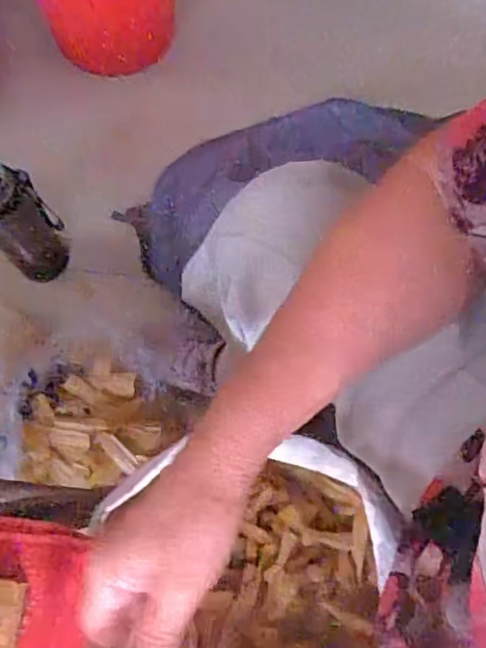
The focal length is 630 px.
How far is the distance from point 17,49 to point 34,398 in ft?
1.861

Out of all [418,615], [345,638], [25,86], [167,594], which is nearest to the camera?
[167,594]

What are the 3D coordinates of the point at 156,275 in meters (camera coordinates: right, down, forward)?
(-0.120, -0.063, 0.887)

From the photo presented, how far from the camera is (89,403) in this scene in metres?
0.783

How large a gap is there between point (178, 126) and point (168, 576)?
40.88 inches

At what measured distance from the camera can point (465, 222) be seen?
33.5 cm

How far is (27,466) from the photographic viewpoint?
2.461ft

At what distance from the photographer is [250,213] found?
423 mm

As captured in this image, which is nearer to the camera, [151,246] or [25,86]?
[151,246]

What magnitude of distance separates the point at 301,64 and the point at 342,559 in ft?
2.768

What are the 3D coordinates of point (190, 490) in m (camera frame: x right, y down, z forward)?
(-0.026, 0.083, 0.302)

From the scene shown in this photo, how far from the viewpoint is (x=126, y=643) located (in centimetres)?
31.5

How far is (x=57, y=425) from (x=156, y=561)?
511mm

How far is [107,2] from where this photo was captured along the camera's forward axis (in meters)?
0.914

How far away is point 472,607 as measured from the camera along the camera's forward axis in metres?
0.275

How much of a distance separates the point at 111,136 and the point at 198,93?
6.96 inches

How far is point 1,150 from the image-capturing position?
109.1 centimetres

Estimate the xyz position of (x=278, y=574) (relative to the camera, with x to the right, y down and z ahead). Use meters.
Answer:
(0.035, 0.249, 0.596)

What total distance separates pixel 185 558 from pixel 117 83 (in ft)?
3.171

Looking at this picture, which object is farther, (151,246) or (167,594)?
(151,246)

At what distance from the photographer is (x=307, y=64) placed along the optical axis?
44.08 inches

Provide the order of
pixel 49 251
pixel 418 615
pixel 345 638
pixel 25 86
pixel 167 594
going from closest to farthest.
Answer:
pixel 167 594 → pixel 418 615 → pixel 345 638 → pixel 49 251 → pixel 25 86

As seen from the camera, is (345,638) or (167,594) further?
(345,638)
